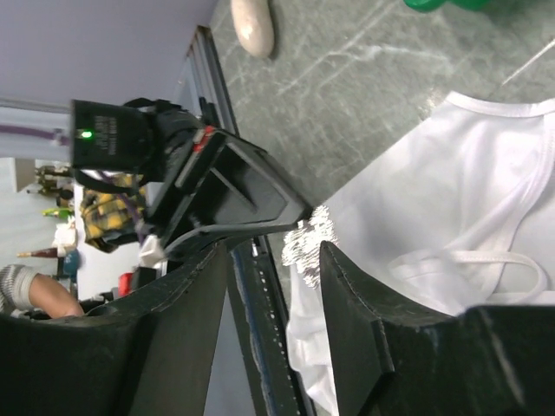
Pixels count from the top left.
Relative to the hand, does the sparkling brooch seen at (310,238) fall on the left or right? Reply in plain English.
Horizontally, the sparkling brooch seen at (310,238) is offset from the gripper to the right.
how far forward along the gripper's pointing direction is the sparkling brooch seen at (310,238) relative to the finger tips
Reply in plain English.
Along the gripper's pointing direction, the sparkling brooch seen at (310,238) lies ahead of the fingertips by 23 mm.
